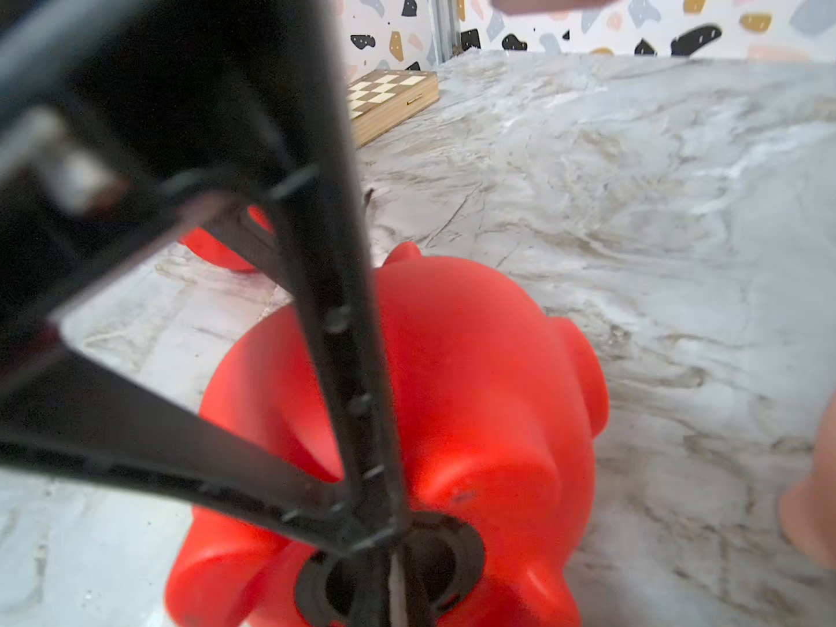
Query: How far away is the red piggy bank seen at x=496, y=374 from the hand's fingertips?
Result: 2.0 inches
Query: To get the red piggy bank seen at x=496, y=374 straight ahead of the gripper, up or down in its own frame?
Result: up
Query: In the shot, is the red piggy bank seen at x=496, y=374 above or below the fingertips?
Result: above
